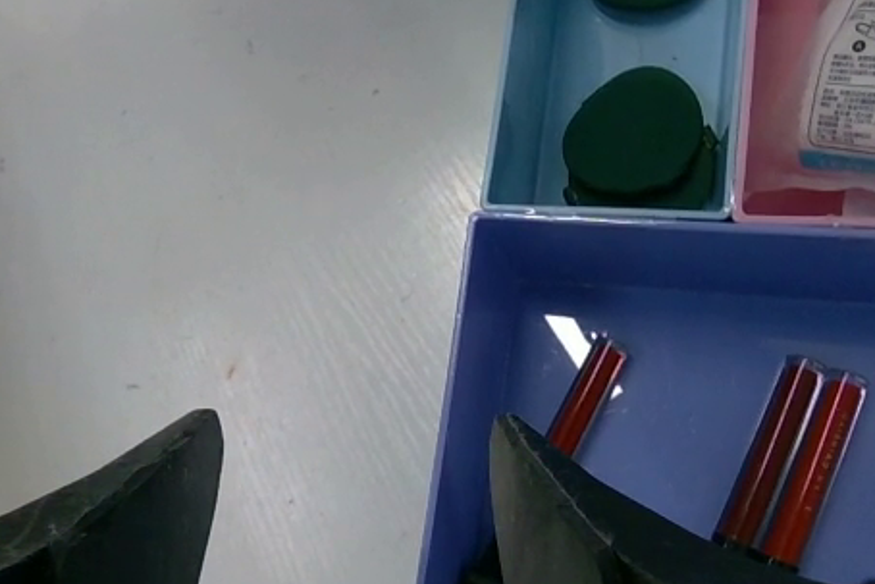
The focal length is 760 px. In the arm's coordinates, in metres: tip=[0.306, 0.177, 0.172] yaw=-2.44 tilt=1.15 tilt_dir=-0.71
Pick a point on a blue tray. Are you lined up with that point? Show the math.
Blue tray: pixel (708, 301)
Spot straight below the gripper: (455, 465)
Error right in the picture: about 0.081 m
Error up in the picture: about 0.062 m
Picture right, in the arm's axes = (cos(yaw), sin(yaw)) = (cos(-2.44), sin(-2.44)) = (-0.764, -0.645)
Picture up, in the arm's axes = (-sin(yaw), cos(yaw)) = (0.645, -0.764)
Move = error right * picture right + error up * picture up = 0.081 * (-0.764, -0.645) + 0.062 * (0.645, -0.764) = (-0.022, -0.100) m
Goal = tip + move = (0.306, 0.177) + (-0.022, -0.100) = (0.284, 0.077) m
Length of the move = sqrt((-0.022)^2 + (-0.100)^2) = 0.102 m
Lined up (within 0.02 m)? 0.102 >= 0.02, so no
